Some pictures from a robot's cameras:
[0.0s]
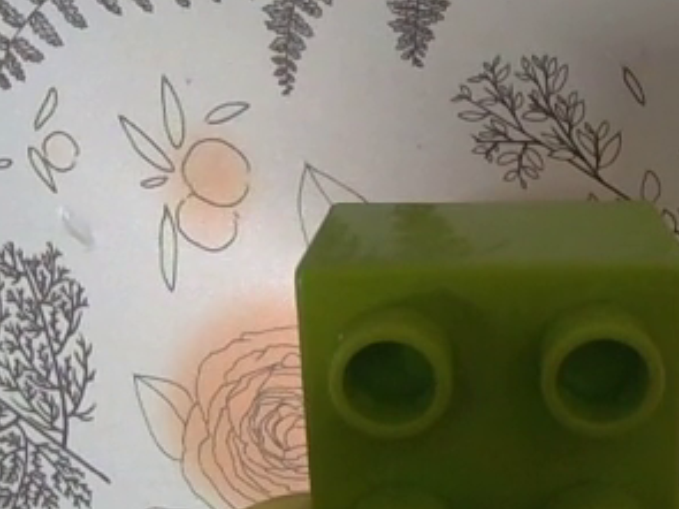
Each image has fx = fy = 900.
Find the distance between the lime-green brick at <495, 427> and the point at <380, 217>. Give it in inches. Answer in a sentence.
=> Measured in 3D, the distance from the lime-green brick at <495, 427> to the point at <380, 217> is 0.9 inches.
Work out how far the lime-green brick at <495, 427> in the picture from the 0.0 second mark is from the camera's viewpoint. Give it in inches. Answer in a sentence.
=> The estimated depth of the lime-green brick at <495, 427> in the picture from the 0.0 second mark from the camera is 3.0 inches.
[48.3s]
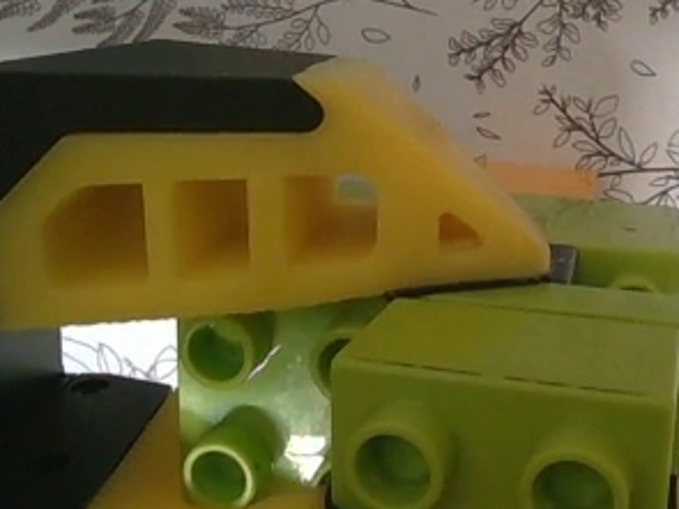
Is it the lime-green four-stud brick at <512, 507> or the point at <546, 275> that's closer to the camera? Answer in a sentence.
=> Looking at the lime-green four-stud brick at <512, 507> and the point at <546, 275>, the camera sits closer to the lime-green four-stud brick at <512, 507>.
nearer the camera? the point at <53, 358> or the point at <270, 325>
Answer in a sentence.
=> For the point at <53, 358> versus the point at <270, 325>, closer to the camera is the point at <270, 325>.
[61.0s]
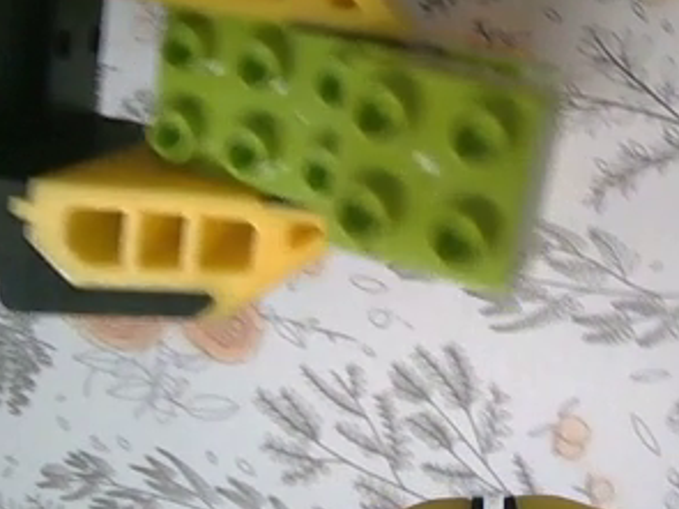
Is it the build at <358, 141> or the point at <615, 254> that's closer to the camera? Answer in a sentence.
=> Of the build at <358, 141> and the point at <615, 254>, the lower depth value goes to the build at <358, 141>.
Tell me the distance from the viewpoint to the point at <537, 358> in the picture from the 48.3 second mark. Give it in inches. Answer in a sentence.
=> The point at <537, 358> in the picture from the 48.3 second mark has a depth from the camera of 3.3 inches.
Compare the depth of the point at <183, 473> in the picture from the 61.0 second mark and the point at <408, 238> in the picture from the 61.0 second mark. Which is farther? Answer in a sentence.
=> Of the point at <183, 473> in the picture from the 61.0 second mark and the point at <408, 238> in the picture from the 61.0 second mark, the more remote from the camera is the point at <183, 473> in the picture from the 61.0 second mark.
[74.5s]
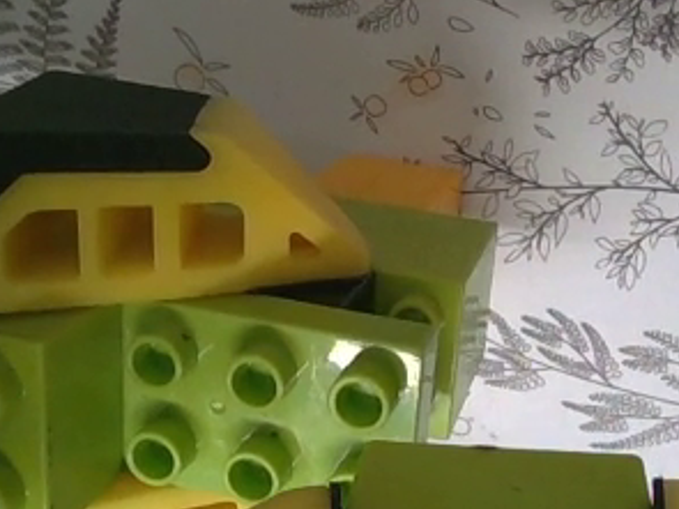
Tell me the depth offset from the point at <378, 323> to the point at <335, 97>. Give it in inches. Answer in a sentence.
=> The camera's distance to the point at <335, 97> is greater than its distance to the point at <378, 323> by 3.9 inches.
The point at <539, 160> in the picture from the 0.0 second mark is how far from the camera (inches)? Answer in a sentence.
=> The estimated depth of the point at <539, 160> in the picture from the 0.0 second mark from the camera is 4.9 inches.
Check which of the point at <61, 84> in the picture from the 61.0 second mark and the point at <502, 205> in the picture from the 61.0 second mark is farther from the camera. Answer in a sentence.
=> Of the point at <61, 84> in the picture from the 61.0 second mark and the point at <502, 205> in the picture from the 61.0 second mark, the camera is farther from the point at <61, 84> in the picture from the 61.0 second mark.
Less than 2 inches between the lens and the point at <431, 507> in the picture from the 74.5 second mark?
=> nope
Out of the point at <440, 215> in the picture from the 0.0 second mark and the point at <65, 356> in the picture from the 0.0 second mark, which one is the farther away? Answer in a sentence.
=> Measured from the camera, the farther of the point at <440, 215> in the picture from the 0.0 second mark and the point at <65, 356> in the picture from the 0.0 second mark is the point at <65, 356> in the picture from the 0.0 second mark.
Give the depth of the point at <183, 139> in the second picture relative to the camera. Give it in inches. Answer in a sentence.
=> Looking through the camera, the point at <183, 139> in the second picture is about 3.7 inches away.
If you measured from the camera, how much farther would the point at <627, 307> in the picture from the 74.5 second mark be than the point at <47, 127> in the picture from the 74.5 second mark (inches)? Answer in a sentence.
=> The offset in depth of the point at <627, 307> in the picture from the 74.5 second mark relative to the point at <47, 127> in the picture from the 74.5 second mark is 3.8 inches.
